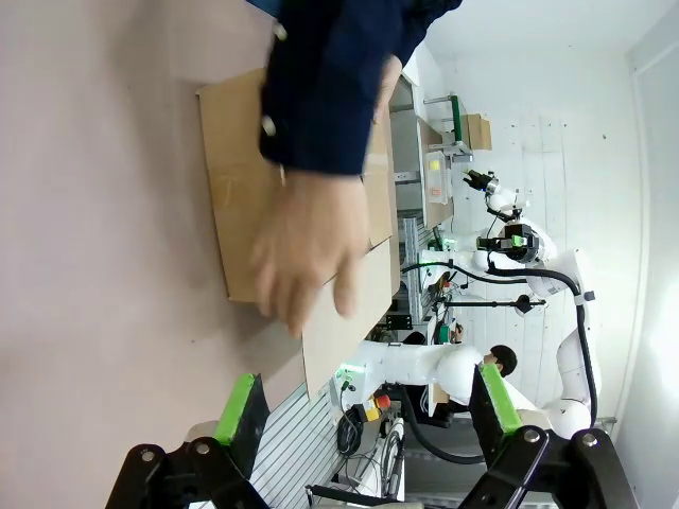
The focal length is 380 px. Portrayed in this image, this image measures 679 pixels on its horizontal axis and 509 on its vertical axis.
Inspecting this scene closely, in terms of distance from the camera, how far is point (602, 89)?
99.58 inches

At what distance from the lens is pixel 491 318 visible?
335.1 cm

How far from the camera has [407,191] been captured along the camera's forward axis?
206.6 cm

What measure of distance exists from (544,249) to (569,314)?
9.044 feet

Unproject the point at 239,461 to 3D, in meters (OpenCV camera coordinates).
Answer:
(-0.030, 0.060, 0.102)

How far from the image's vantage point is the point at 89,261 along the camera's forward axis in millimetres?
276

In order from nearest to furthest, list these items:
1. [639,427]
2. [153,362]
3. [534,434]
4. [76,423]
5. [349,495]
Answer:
[534,434] → [76,423] → [153,362] → [349,495] → [639,427]

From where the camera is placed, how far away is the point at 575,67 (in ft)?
8.455

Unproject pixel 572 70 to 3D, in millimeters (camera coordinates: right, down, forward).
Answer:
(2004, -1633, 2598)

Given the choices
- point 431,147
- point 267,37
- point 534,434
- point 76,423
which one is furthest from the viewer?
point 431,147

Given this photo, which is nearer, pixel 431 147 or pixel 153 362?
pixel 153 362

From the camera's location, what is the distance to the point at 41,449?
8.36 inches

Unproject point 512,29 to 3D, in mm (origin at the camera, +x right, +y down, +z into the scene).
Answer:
(1376, -1833, 2447)

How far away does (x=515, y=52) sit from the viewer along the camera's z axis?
9.058 feet

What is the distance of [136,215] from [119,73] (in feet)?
0.455

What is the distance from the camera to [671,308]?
7.453ft

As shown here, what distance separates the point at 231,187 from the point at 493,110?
321.4 centimetres

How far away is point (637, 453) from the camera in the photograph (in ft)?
8.274

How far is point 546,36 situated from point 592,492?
3455 millimetres

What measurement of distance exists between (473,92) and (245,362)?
10.760 ft

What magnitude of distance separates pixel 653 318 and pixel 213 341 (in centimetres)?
360.0

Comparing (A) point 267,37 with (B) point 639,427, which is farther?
(B) point 639,427

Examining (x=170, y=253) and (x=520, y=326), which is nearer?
(x=170, y=253)
